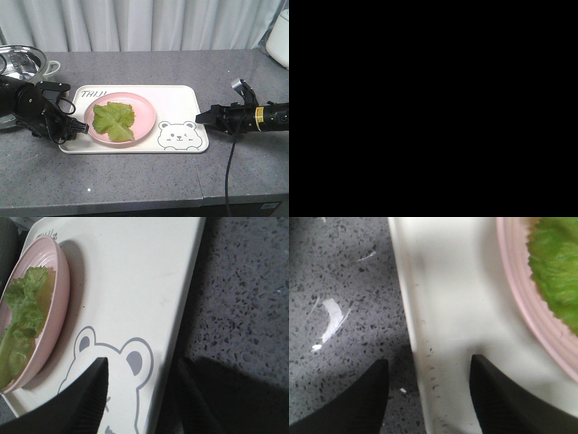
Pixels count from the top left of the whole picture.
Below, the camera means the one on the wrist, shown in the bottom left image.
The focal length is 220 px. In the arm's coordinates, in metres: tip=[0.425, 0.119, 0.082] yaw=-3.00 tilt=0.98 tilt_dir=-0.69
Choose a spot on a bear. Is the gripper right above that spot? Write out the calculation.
Bear: pixel (131, 357)
Where the gripper would land: (163, 374)
Gap right in the image ≈ -0.031 m
Gap up in the image ≈ 0.011 m
Image right, in the arm's axes = (cos(yaw), sin(yaw)) = (cos(-3.00), sin(-3.00)) = (-0.990, -0.141)
Image up, in the arm's axes = (-sin(yaw), cos(yaw)) = (0.141, -0.990)
Move = gap right × image right + gap up × image up = -0.031 × (-0.990, -0.141) + 0.011 × (0.141, -0.990) = (0.032, -0.007) m
New position = tip + move = (0.425, 0.119) + (0.032, -0.007) = (0.457, 0.112) m
Distance to move = √(0.032² + (-0.007)²) = 0.033 m
Lined up (within 0.02 m)? 0.033 ≥ 0.02, so no
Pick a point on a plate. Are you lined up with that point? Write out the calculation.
Plate: pixel (56, 298)
Where the gripper would land: (163, 374)
Gap right in the image ≈ -0.116 m
Gap up in the image ≈ 0.072 m
Image right, in the arm's axes = (cos(yaw), sin(yaw)) = (cos(-3.00), sin(-3.00)) = (-0.990, -0.141)
Image up, in the arm's axes = (-sin(yaw), cos(yaw)) = (0.141, -0.990)
Move = gap right × image right + gap up × image up = -0.116 × (-0.990, -0.141) + 0.072 × (0.141, -0.990) = (0.125, -0.055) m
New position = tip + move = (0.425, 0.119) + (0.125, -0.055) = (0.550, 0.064) m
Distance to move = √(0.125² + (-0.055)²) = 0.137 m
Lined up (within 0.02 m)? 0.137 ≥ 0.02, so no
